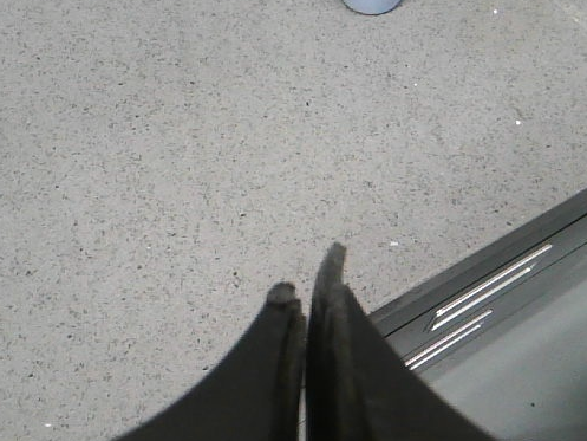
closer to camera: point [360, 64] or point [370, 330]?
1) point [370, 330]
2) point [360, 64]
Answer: 1)
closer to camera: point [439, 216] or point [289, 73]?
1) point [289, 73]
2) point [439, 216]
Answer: 2)
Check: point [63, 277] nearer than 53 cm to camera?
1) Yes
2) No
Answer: 1)
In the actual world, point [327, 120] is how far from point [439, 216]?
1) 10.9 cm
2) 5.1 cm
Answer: 1)
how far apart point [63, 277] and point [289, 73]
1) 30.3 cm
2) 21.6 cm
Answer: 2)
